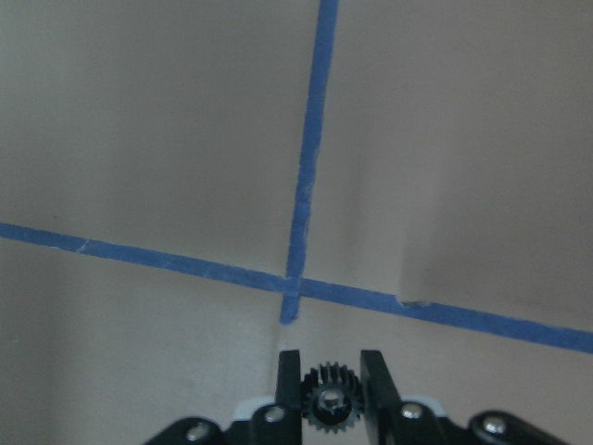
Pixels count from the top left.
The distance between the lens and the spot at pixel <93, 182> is 26.7 centimetres.
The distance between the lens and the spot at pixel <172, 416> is 25.9 centimetres.
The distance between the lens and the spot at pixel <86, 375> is 27.6 centimetres.
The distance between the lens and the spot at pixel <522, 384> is 20.3 centimetres.
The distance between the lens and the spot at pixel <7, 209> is 28.9 centimetres.
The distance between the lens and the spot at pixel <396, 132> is 21.4 centimetres.
